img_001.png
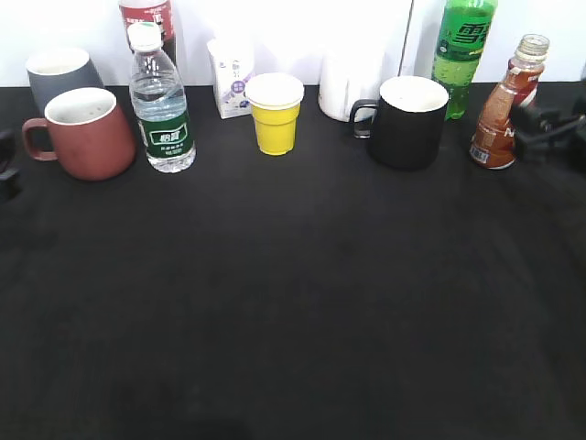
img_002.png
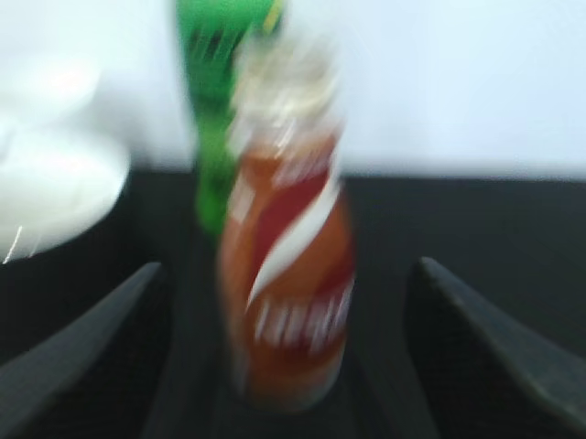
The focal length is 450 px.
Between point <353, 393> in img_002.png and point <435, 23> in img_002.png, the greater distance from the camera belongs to point <435, 23> in img_002.png.
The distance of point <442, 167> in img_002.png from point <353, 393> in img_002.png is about 10 inches.
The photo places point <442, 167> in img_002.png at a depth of 17 inches.
